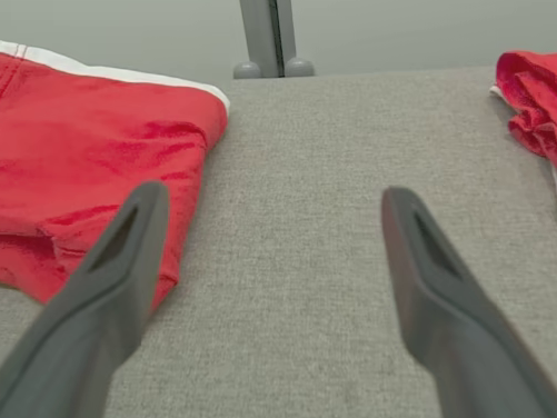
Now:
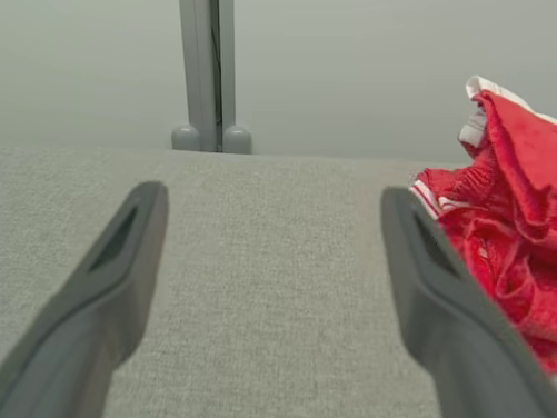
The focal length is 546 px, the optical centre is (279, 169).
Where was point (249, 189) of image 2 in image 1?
[322, 105]
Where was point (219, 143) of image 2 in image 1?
[282, 75]
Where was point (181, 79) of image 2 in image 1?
[238, 15]
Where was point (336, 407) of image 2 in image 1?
hidden
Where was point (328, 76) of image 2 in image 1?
out of view
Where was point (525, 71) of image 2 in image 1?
out of view
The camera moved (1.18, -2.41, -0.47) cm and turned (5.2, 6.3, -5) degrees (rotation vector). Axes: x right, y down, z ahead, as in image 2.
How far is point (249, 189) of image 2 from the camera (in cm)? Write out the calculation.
In image 1: (322, 105)
Lens distortion: small
Without the rotation = (322, 105) rotated by (-5.2, -6.3, 5) degrees = (265, 156)
Shift in y = 156 - 189 = -33 px
Pixels from centre = 156 - 169 = -13 px
Depth = (focal length · move down - pixels from centre · move ahead) / shift = (546 · (-2.41) - (-13) · (-0.47)) / (-33) = (-1315.86 - 6.11) / (-33) = -1321.97 / (-33) = 40.1 cm
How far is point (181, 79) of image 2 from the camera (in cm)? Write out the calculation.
In image 1: (238, 15)
Lens distortion: small
Without the rotation = (238, 15) rotated by (-5.2, -6.3, 5) degrees = (190, 60)
Shift in y = 60 - 79 = -19 px
Pixels from centre = 60 - 169 = -109 px
Depth = (focal length · move down - pixels from centre · move ahead) / shift = (546 · (-2.41) - (-109) · (-0.47)) / (-19) = (-1315.86 - 51.23) / (-19) = -1367.09 / (-19) = 72.0 cm
